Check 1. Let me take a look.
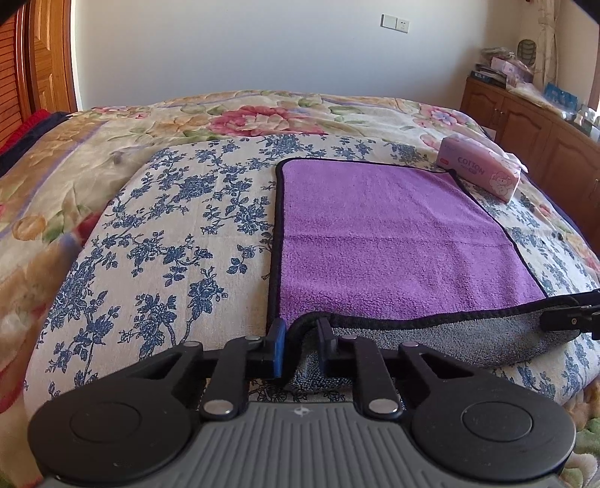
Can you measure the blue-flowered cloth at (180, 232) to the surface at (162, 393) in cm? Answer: 20.9 centimetres.
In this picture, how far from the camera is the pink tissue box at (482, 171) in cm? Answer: 38.1 centimetres.
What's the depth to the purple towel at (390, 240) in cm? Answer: 25.3 centimetres.
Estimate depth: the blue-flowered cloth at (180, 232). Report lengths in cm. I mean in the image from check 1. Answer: 24.5 centimetres.
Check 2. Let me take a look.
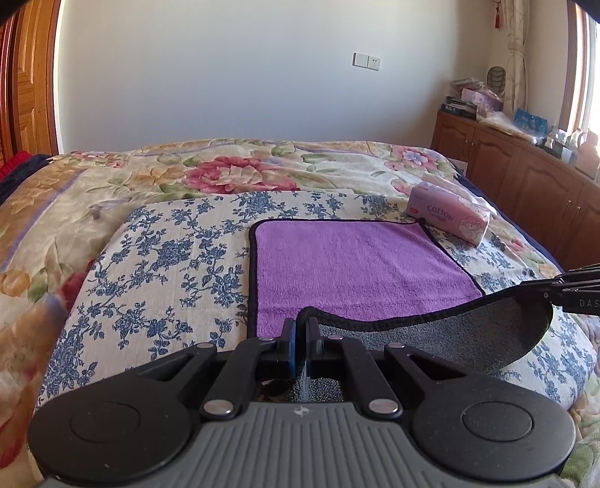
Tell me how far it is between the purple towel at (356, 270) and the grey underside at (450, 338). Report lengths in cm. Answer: 15.1 centimetres.
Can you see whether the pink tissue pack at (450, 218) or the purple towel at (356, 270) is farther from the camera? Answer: The pink tissue pack.
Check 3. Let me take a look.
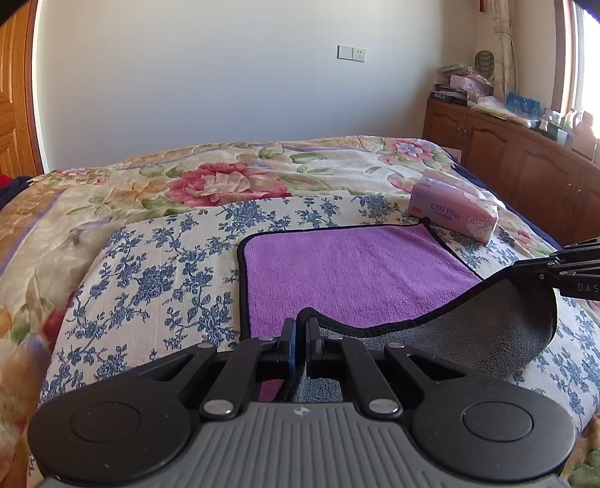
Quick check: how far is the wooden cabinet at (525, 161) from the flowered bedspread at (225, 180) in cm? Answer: 128.7 centimetres.
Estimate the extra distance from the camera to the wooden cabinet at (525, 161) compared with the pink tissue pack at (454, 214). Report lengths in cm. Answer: 53.1 centimetres.
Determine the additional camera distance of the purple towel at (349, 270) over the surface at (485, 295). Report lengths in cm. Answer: 10.6 centimetres.
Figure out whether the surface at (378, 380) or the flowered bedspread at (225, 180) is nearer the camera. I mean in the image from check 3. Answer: The surface at (378, 380).
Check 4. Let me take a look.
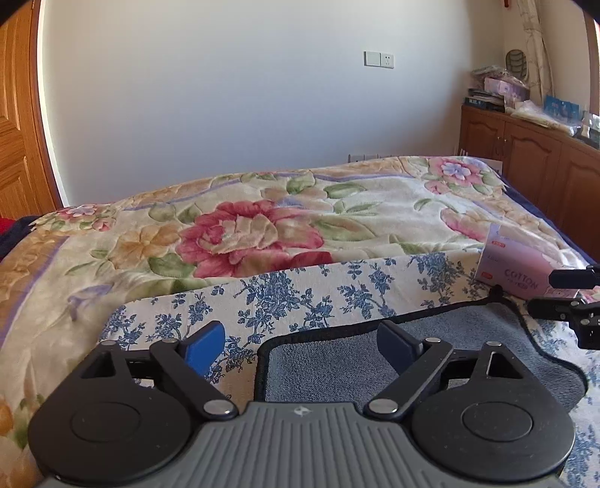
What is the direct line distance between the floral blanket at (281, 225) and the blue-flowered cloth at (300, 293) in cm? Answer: 20.9 centimetres.
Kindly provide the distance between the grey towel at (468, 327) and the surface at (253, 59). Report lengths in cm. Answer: 139.3 centimetres.
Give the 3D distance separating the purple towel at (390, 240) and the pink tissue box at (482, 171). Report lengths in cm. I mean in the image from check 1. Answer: 28.5 centimetres.
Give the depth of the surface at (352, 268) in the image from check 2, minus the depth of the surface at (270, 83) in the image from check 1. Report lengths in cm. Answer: -100.5 centimetres.
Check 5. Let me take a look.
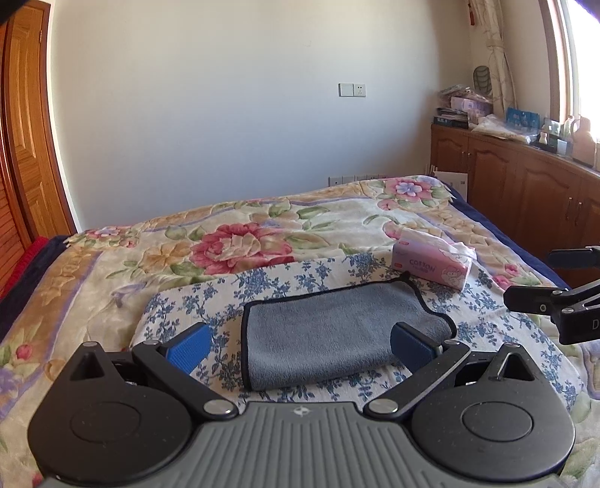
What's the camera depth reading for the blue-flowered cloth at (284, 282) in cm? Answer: 52.9 centimetres.
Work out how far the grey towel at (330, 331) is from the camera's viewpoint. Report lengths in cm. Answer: 39.4 centimetres.
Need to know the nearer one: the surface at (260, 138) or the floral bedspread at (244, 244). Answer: The floral bedspread at (244, 244).
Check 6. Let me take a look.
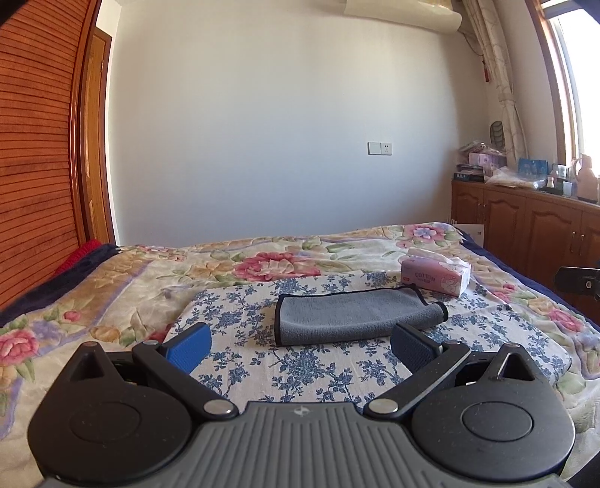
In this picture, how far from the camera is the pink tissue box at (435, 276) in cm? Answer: 56.7 centimetres.
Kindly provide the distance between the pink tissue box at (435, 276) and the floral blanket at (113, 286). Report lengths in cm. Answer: 81.2 centimetres.
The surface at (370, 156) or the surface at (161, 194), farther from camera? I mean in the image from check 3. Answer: The surface at (370, 156).
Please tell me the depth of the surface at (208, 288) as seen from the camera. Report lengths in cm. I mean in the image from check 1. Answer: 19.9 centimetres.
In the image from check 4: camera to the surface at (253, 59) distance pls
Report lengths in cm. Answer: 108.3 centimetres.
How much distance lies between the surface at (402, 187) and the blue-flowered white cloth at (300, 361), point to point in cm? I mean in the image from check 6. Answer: 170.8 centimetres.
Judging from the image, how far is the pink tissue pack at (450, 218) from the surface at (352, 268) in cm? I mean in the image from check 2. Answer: 24.1 centimetres.
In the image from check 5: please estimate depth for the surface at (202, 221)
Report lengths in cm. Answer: 83.8 centimetres.
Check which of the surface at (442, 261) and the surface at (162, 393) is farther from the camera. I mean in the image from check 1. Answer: The surface at (442, 261).
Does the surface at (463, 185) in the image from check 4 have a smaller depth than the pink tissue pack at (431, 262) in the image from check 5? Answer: No.
